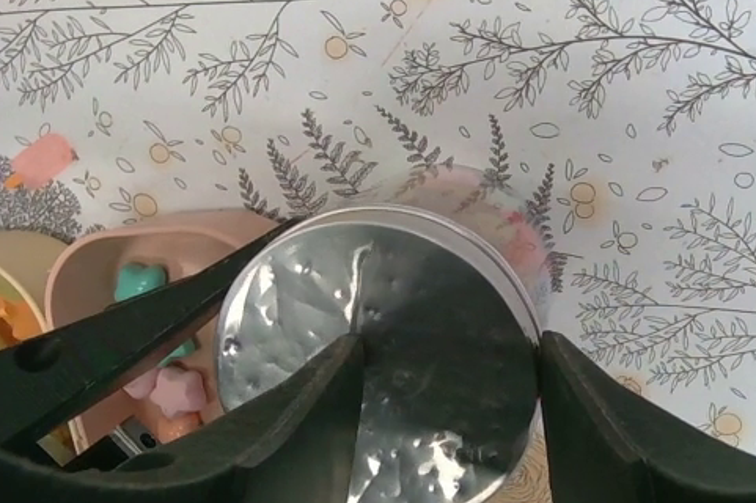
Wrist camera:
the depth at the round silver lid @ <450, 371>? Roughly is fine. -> 15 centimeters
